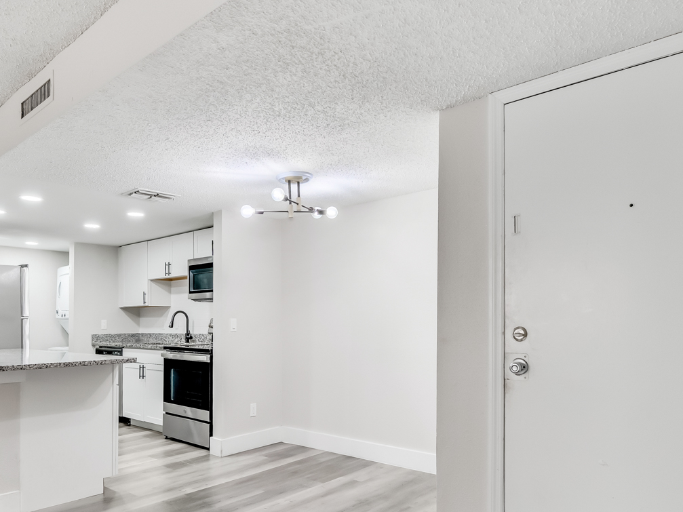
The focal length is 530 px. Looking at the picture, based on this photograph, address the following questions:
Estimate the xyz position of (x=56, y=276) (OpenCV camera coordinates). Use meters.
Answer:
(-4.50, 0.34, 8.11)

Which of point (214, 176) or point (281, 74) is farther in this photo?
point (214, 176)

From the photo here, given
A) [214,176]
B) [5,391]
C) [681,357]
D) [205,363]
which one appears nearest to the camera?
[681,357]

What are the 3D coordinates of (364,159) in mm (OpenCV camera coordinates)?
(126, -578, 3471)

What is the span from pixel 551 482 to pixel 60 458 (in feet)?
9.29

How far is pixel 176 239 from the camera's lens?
594 cm

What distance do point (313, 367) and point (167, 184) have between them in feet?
6.80

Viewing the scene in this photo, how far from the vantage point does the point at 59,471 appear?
3.09 meters

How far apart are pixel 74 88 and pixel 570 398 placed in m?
2.49

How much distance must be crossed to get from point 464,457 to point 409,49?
1.74 m

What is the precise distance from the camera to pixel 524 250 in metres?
2.38

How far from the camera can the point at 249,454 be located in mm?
4458

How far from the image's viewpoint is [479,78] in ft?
7.92

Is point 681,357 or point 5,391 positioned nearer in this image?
point 681,357

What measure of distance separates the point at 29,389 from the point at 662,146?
340 cm

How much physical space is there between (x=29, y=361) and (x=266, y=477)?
1815 mm

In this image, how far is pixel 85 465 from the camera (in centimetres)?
323

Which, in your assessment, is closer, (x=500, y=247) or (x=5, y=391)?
(x=500, y=247)

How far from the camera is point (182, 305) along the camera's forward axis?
6.16m

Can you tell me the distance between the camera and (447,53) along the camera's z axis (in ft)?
7.23

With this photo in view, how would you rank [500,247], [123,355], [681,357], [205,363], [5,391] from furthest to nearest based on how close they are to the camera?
[123,355], [205,363], [5,391], [500,247], [681,357]

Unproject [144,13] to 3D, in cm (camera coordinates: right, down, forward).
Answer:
(-73, -87, 203)

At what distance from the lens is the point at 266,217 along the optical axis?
503cm
